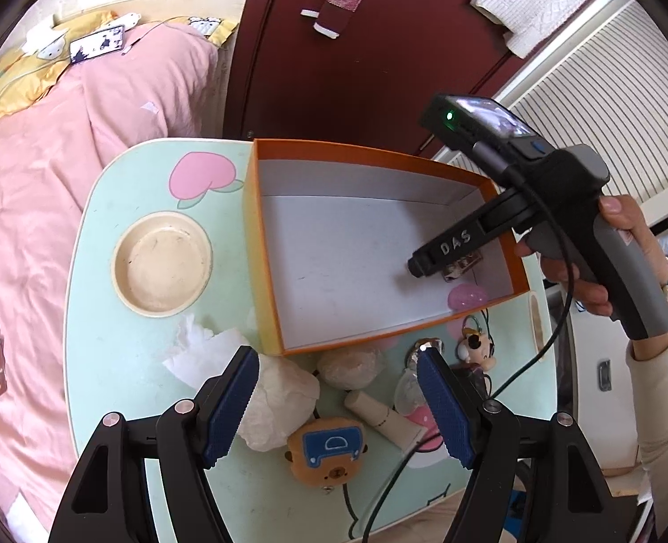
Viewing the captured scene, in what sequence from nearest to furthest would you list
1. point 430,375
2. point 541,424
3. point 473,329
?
point 541,424
point 430,375
point 473,329

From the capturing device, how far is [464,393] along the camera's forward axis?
0.255 ft

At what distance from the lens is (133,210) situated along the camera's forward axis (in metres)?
0.168

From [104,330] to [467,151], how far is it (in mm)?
266

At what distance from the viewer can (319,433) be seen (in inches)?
5.65

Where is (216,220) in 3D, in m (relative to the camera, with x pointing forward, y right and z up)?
(0.193, -0.090, 0.039)

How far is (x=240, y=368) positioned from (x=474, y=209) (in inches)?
10.88

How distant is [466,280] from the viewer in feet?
0.864

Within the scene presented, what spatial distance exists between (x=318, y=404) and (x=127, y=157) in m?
0.261

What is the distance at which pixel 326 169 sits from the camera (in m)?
0.196

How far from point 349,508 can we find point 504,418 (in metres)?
0.167

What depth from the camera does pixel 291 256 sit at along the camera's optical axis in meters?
0.203

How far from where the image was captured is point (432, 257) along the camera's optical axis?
178 mm

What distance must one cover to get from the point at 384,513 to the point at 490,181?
329 mm

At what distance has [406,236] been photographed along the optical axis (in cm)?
25.3

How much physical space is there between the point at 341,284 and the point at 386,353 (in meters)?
0.065

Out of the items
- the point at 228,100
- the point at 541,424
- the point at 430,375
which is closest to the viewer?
the point at 541,424

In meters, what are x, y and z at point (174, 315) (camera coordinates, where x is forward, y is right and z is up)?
(0.159, -0.108, -0.029)

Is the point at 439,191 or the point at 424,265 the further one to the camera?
the point at 439,191

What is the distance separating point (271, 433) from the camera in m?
0.131

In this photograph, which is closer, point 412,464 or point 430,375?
point 430,375

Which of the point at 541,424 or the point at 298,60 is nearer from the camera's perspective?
the point at 541,424

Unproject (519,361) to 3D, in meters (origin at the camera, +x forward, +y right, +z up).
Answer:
(0.270, 0.232, -0.110)
